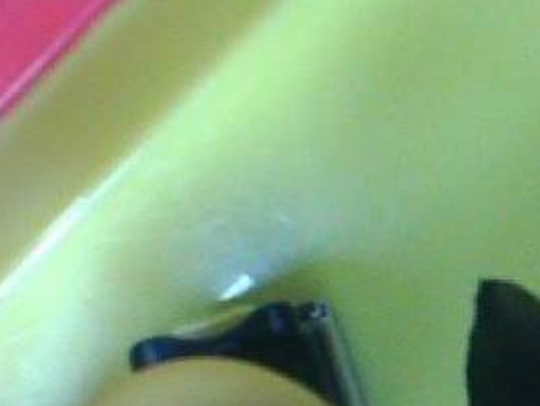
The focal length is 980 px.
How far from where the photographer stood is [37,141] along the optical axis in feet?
0.53

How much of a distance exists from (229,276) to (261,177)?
0.061ft

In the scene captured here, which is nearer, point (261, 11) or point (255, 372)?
point (255, 372)

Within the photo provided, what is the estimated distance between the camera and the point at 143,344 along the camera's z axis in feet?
0.58

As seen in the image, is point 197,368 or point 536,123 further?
point 536,123

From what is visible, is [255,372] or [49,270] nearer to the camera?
[255,372]

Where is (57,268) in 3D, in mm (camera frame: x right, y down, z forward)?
(-40, 12, 182)

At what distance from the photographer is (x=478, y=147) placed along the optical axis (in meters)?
0.17

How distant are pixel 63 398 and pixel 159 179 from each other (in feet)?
0.14

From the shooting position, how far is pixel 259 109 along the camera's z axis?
0.18m

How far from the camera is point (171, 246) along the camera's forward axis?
0.588 feet

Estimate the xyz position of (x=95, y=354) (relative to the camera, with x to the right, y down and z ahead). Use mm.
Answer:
(-32, 28, 181)

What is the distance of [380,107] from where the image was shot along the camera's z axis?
0.17 m

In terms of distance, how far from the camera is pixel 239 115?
0.584 ft

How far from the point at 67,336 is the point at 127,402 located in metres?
0.08

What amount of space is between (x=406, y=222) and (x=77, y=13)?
0.07 meters

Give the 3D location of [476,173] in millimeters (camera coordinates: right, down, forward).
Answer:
(35, -5, 173)

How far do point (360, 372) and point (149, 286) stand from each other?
4.0cm

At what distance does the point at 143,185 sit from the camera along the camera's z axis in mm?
180

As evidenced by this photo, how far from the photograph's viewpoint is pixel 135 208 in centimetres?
18.0
